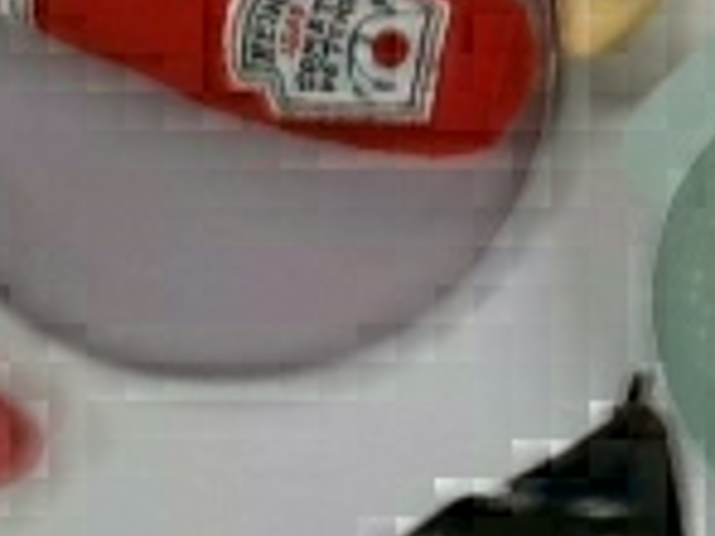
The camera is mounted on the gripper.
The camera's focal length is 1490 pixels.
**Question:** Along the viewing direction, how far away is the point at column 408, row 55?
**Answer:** 0.514 m

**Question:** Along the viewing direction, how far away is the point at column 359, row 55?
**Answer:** 0.517 m

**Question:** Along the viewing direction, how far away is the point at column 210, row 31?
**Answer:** 0.535 m

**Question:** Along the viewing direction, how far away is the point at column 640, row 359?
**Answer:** 0.587 m

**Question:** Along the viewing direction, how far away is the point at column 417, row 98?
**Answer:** 0.518 m

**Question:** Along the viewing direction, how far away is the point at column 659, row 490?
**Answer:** 0.133 m

